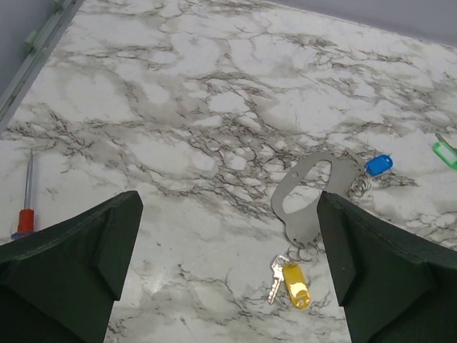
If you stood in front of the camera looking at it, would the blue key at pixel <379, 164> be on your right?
no
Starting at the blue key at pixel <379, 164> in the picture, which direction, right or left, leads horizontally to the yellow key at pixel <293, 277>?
left
